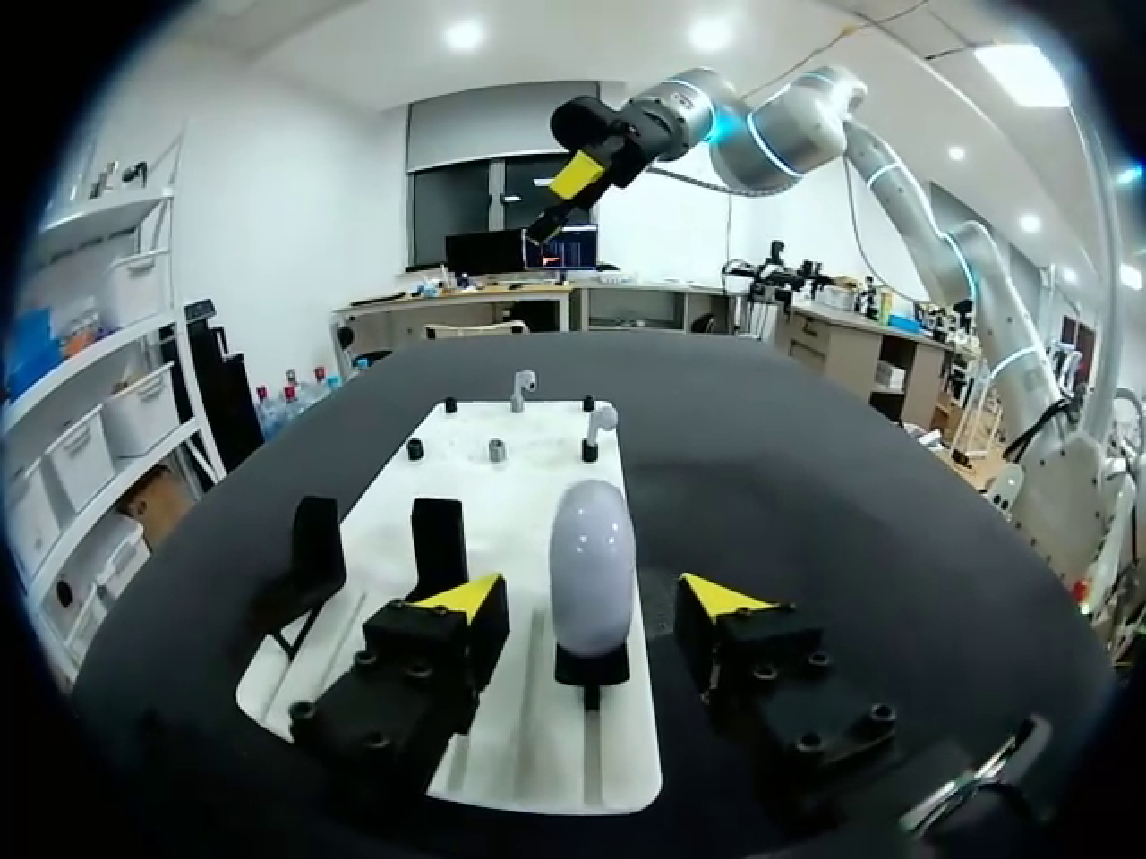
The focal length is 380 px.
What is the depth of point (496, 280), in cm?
241.4
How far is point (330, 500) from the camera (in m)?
0.135
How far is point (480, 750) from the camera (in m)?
0.082
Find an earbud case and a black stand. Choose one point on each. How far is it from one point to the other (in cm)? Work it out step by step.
Earbud case: pixel (591, 561), depth ~ 8.9 cm
Black stand: pixel (439, 534), depth ~ 13.2 cm
Gap across the image ~ 5.8 cm
Depth gap = 13.2 - 8.9 = 4.3 cm
Total distance = sqrt(gap across the image**2 + depth gap**2) = sqrt(5.8**2 + 4.3**2) = 7.2 cm
